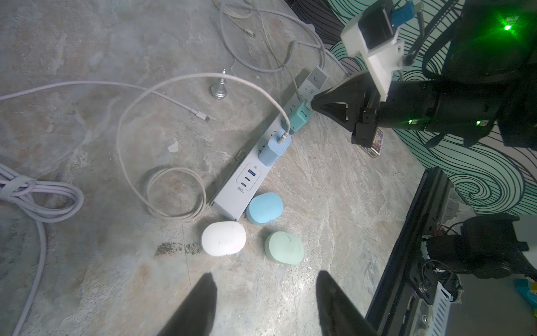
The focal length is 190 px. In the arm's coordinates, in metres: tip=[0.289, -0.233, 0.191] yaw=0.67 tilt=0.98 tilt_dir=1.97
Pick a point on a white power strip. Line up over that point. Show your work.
White power strip: at (233, 197)
Where the gripper would land: (214, 273)
Error right in the image ≈ 0.013 m
Error up in the image ≈ 0.089 m
Image right, in the arm's axes = (cos(yaw), sin(yaw)) = (cos(0.67), sin(0.67)) = (0.784, 0.621)
Image up, in the arm's axes = (-sin(yaw), cos(yaw)) = (-0.621, 0.784)
Move = error right × image right + error up × image up = 0.013 × (0.784, 0.621) + 0.089 × (-0.621, 0.784) = (-0.045, 0.078) m
New position = tip + move = (0.289, -0.233) + (-0.045, 0.078) = (0.244, -0.155) m
Length of the move = √((-0.045)² + 0.078²) = 0.090 m
Lined up already (within 0.02 m)? 0.090 ≥ 0.02, so no
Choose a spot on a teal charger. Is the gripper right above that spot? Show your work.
Teal charger: at (265, 207)
Where the gripper would land: (214, 273)
Error right in the image ≈ 0.064 m
Error up in the image ≈ 0.084 m
Image right, in the arm's axes = (cos(yaw), sin(yaw)) = (cos(0.67), sin(0.67)) = (0.784, 0.621)
Image up, in the arm's axes = (-sin(yaw), cos(yaw)) = (-0.621, 0.784)
Move = error right × image right + error up × image up = 0.064 × (0.784, 0.621) + 0.084 × (-0.621, 0.784) = (-0.002, 0.106) m
New position = tip + move = (0.289, -0.233) + (-0.002, 0.106) = (0.287, -0.127) m
Length of the move = √((-0.002)² + 0.106²) = 0.106 m
Lined up (within 0.02 m)? 0.106 ≥ 0.02, so no
